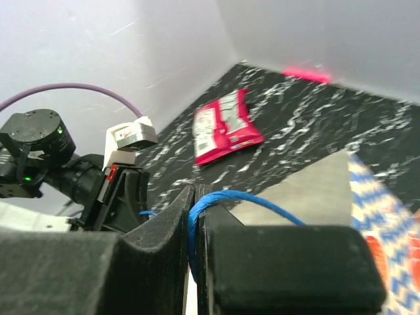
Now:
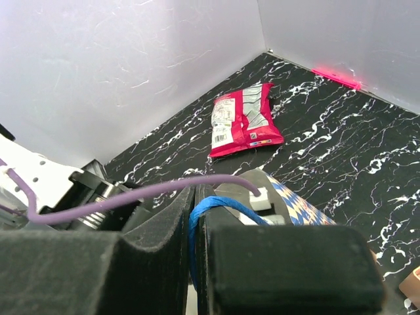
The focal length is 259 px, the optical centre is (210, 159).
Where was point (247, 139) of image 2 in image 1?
[229, 143]
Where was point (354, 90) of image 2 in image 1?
[322, 84]
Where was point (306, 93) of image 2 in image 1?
[279, 93]
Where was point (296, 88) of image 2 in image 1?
[270, 90]
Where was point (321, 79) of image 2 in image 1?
[292, 78]
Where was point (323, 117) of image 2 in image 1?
[296, 112]
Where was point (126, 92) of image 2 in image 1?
[110, 117]
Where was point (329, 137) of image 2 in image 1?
[306, 129]
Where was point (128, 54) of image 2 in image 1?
[107, 80]
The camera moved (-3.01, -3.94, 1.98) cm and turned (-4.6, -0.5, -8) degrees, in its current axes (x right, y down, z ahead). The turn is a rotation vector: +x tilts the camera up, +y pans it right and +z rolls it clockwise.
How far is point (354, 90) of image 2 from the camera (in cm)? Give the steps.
In image 1: (322, 84)
Lens distortion: small
Corrected for the turn = (322, 84) rotated by (4.6, 0.5, 8) degrees = (339, 78)
Shift in x = 339 - 354 = -15 px
Pixels from centre = 339 - 210 = 129 px
Depth = (focal length * move right - pixels from centre * move ahead) / shift = (259 * (-3.01) - 129 * 1.98) / (-15) = (-779.59 - 255.42) / (-15) = -1035.01 / (-15) = 69.0 cm
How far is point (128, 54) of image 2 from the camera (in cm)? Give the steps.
In image 1: (107, 80)
Lens distortion: small
Corrected for the turn = (107, 80) rotated by (4.6, 0.5, 8) degrees = (120, 43)
Shift in y = 43 - 54 = -11 px
Pixels from centre = 43 - 159 = -116 px
Depth = (focal length * move down - pixels from centre * move ahead) / shift = (259 * (-3.94) - (-116) * 1.98) / (-11) = (-1020.46 - (-229.68)) / (-11) = -790.78 / (-11) = 71.9 cm
